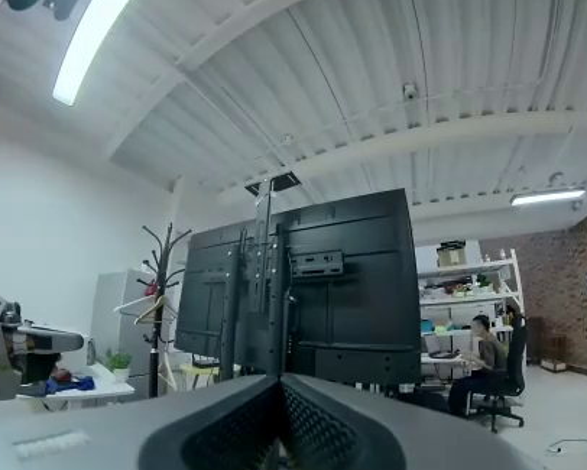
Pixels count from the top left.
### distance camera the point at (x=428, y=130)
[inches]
Approximately 72.0 in.

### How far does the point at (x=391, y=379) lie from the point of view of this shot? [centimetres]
Approximately 54.2 cm.

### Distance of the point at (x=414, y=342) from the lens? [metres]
Approximately 0.584 m.

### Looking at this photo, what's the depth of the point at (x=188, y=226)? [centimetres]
Approximately 252.7 cm.

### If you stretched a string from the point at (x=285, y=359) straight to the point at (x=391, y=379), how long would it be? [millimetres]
Approximately 363 mm.

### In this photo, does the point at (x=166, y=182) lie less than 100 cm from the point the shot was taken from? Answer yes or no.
No.

